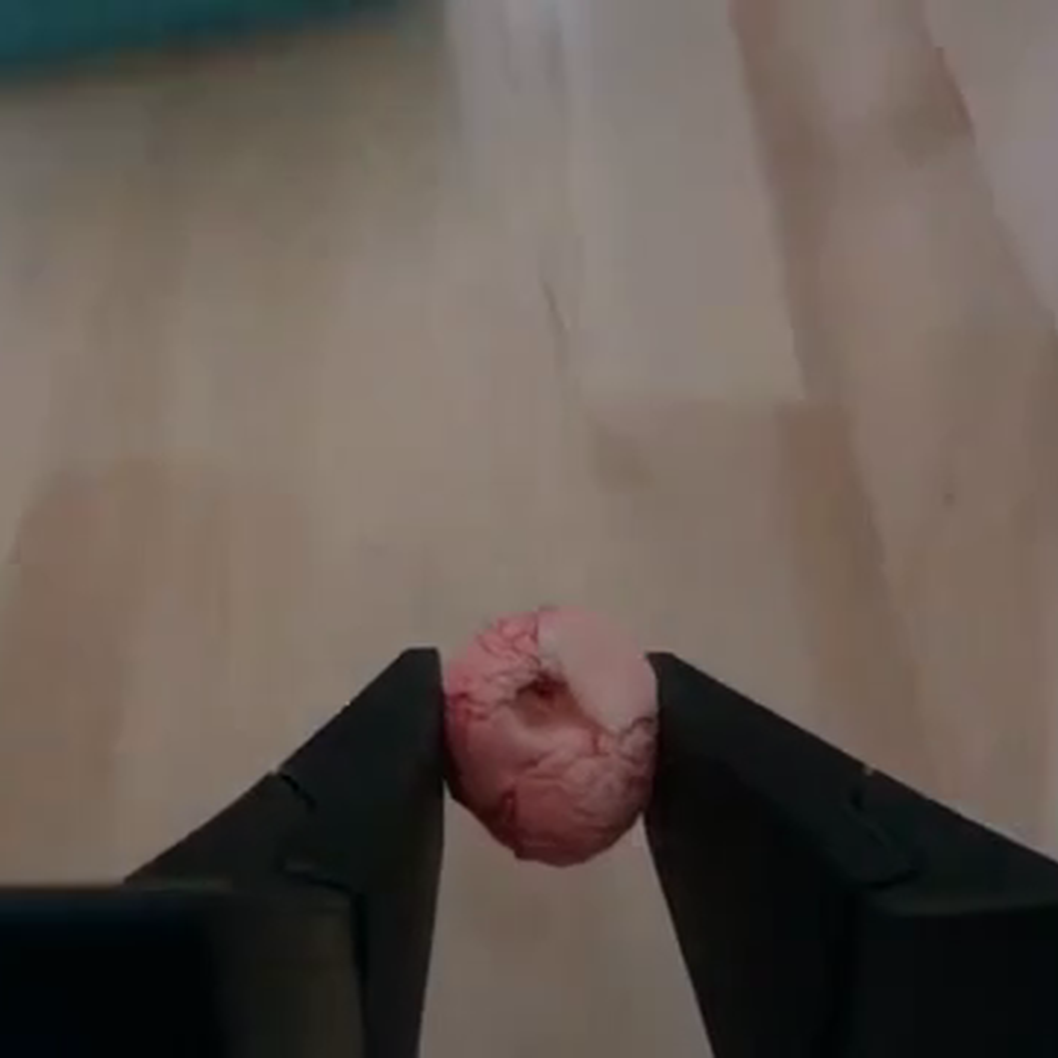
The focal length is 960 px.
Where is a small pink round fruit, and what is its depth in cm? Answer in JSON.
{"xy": [551, 733], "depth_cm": 9.2}
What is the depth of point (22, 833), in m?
0.13
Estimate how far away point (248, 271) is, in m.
0.19
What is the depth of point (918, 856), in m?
0.06
